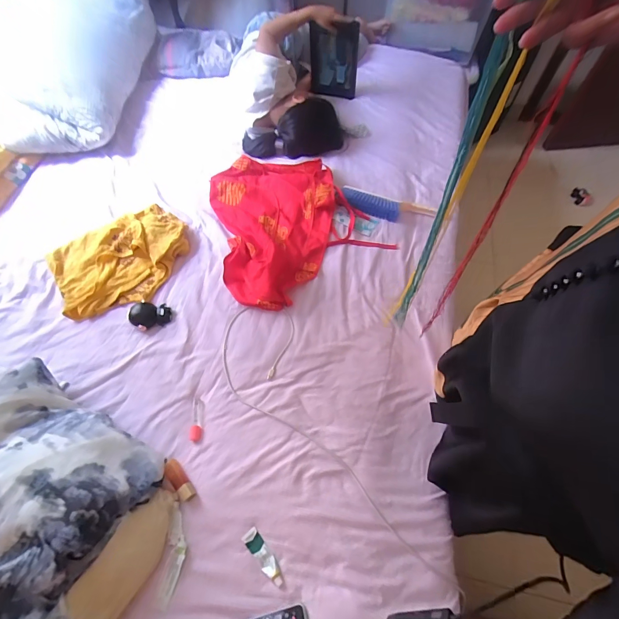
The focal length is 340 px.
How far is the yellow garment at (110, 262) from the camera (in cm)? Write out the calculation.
Endpoints: (57, 288), (188, 237)
True size: about 37.0 cm
Size in pixels = sqrt((188 - 57)^2 + (288 - 237)^2) = 141 px
Depth = focal length * true size / size in pixels = 340 * 37.0 / 141 = 89.2 cm
